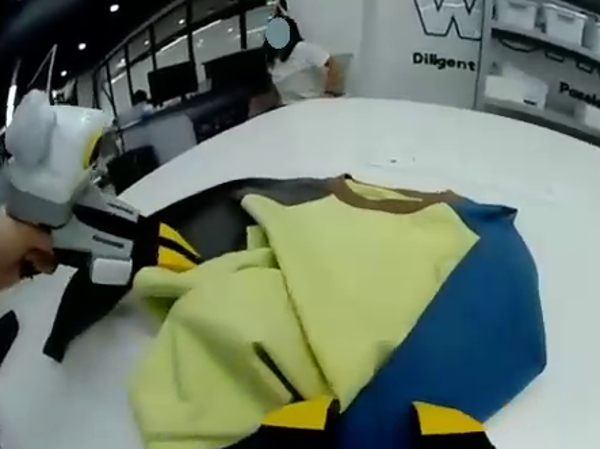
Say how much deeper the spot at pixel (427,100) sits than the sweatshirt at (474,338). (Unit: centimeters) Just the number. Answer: 204.3
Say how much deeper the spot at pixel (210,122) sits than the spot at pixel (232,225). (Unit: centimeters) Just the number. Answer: 170.0
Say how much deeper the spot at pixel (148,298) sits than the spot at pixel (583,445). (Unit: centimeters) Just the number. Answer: 10.9
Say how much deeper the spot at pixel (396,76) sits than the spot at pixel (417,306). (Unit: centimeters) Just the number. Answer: 202.5
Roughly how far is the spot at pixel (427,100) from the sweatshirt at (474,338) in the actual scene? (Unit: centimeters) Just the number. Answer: 254.2
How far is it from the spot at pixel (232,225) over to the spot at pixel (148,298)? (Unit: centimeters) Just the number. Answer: 12.8
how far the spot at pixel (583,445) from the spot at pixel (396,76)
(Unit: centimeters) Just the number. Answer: 264.9
